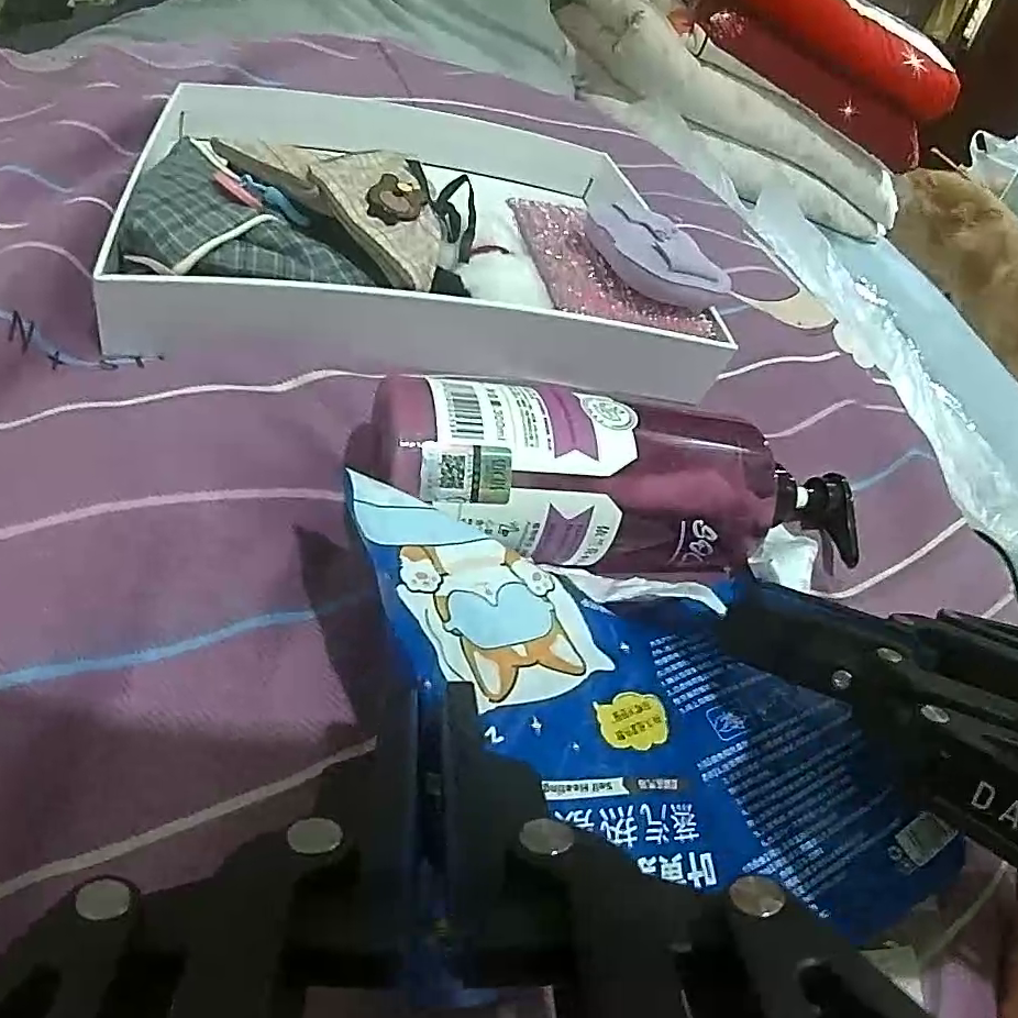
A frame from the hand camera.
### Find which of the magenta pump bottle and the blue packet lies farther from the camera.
The farther one is the magenta pump bottle.

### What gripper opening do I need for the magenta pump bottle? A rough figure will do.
That'd be about 2 inches.

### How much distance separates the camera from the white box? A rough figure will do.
Somewhere near 9 inches.

